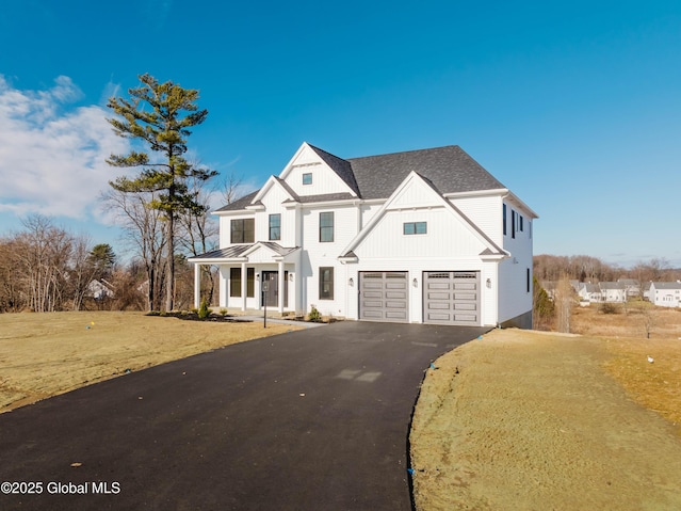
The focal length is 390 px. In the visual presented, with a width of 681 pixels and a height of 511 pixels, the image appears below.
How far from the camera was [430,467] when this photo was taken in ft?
14.2

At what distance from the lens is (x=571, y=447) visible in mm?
4765

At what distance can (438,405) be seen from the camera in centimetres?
651

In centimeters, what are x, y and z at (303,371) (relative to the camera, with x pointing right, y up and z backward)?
(-85, -266, -898)

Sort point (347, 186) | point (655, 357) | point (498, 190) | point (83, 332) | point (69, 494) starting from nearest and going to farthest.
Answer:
point (69, 494) → point (655, 357) → point (83, 332) → point (498, 190) → point (347, 186)

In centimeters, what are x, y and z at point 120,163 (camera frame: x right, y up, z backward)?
(-1329, 555, -2374)

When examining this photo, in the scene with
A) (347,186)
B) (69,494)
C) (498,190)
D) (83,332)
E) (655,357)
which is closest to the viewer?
(69,494)

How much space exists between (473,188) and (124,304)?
34.1 m

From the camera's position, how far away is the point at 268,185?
22.7m

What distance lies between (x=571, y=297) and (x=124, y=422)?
50.4 m

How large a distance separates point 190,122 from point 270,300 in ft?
40.8

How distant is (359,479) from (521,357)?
7.55 metres

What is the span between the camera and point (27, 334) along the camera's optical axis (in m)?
14.5

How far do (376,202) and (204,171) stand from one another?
12769 mm

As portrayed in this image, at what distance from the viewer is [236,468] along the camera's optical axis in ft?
14.2

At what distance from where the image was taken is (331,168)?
2214 cm

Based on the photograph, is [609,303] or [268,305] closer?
[268,305]

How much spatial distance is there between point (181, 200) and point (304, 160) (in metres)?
8.22

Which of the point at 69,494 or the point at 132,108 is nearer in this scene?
the point at 69,494

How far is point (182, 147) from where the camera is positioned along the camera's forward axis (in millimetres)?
24921

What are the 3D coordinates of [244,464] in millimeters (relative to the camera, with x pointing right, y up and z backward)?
(-1083, -2360, -4427)

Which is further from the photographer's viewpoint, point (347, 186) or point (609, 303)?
point (609, 303)

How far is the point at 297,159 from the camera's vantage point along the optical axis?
903 inches
